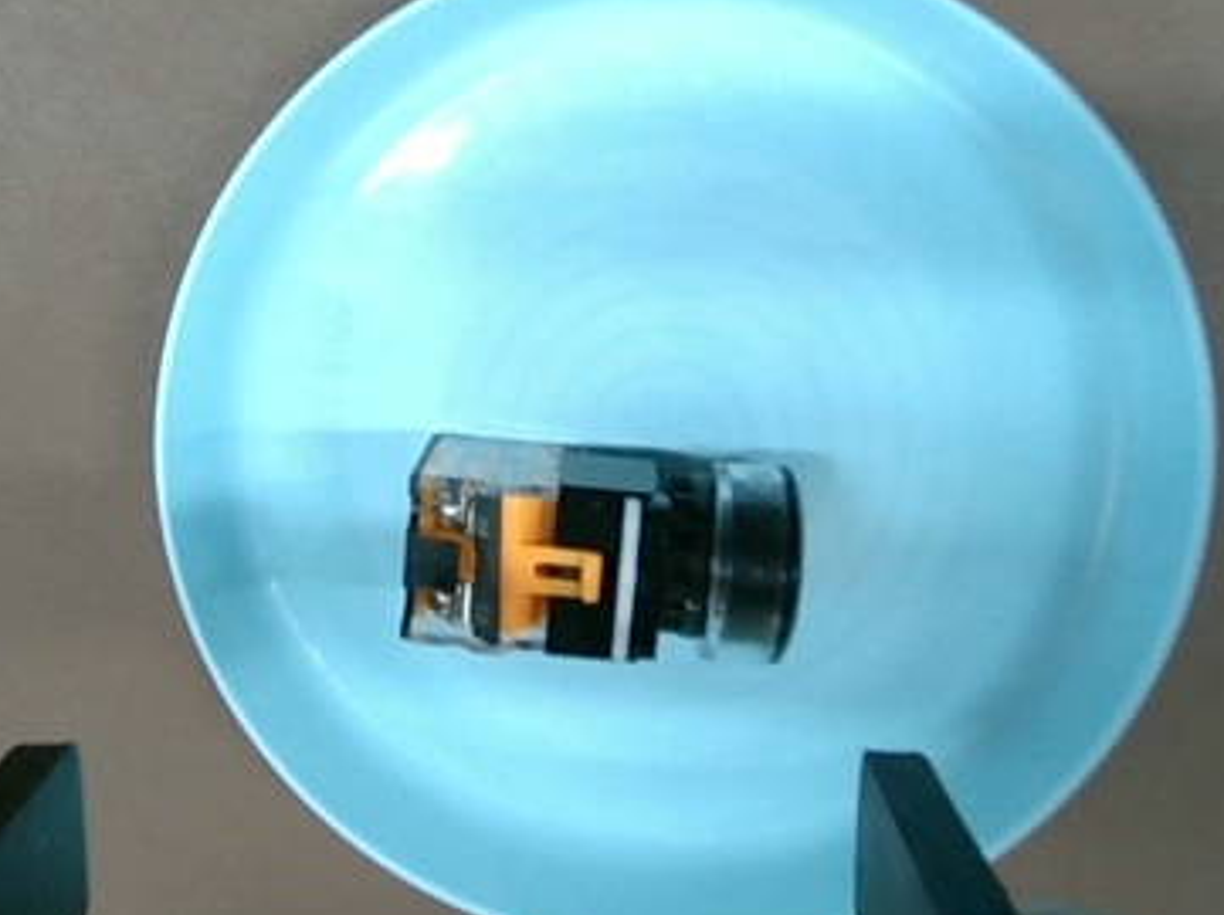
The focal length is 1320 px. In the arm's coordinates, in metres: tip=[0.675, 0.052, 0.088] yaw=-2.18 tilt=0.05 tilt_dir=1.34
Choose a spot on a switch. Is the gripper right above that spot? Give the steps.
Switch: pixel (595, 557)
Where the gripper would land: (507, 666)
Error right in the picture: about 0.014 m
Error up in the picture: about 0.018 m
Picture right, in the arm's axes = (cos(yaw), sin(yaw)) = (cos(-2.18), sin(-2.18)) = (-0.572, -0.820)
Picture up, in the arm's axes = (-sin(yaw), cos(yaw)) = (0.820, -0.572)
Move = error right * picture right + error up * picture up = 0.014 * (-0.572, -0.820) + 0.018 * (0.820, -0.572) = (0.007, -0.022) m
Target = tip + move = (0.675, 0.052) + (0.007, -0.022) = (0.682, 0.030) m
Length of the move = sqrt(0.007^2 + (-0.022)^2) = 0.023 m
Lined up (within 0.02 m)? 0.023 >= 0.02, so no
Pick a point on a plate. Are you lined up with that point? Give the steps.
Plate: pixel (951, 177)
Where the gripper would land: (507, 666)
Error right in the picture: about 0.077 m
Error up in the picture: about 0.080 m
Picture right, in the arm's axes = (cos(yaw), sin(yaw)) = (cos(-2.18), sin(-2.18)) = (-0.572, -0.820)
Picture up, in the arm's axes = (-sin(yaw), cos(yaw)) = (0.820, -0.572)
Move = error right * picture right + error up * picture up = 0.077 * (-0.572, -0.820) + 0.080 * (0.820, -0.572) = (0.022, -0.109) m
Target = tip + move = (0.675, 0.052) + (0.022, -0.109) = (0.697, -0.057) m
Length of the move = sqrt(0.022^2 + (-0.109)^2) = 0.111 m
Lined up (within 0.02 m)? 0.111 >= 0.02, so no
